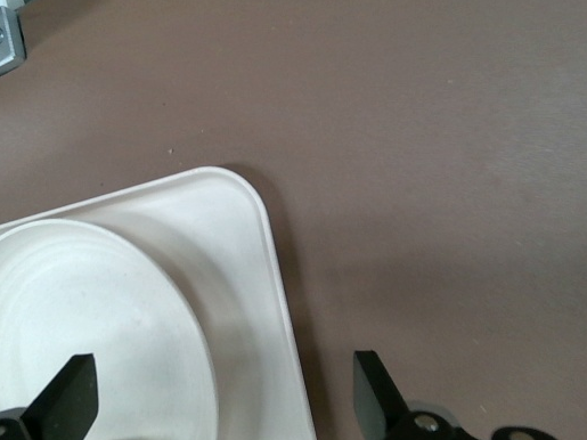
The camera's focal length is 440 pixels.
- is the tray at column 200, row 221 close enough for the fingertips if they can only reach 20 centimeters?
[a] No [b] Yes
- b
- jaws right of the plate at column 60, row 288?
[a] No [b] Yes
- b
- To place the tray at column 200, row 221 at the plate at column 60, row 288, would a person move it down or up in the picture?
[a] down [b] up
- a
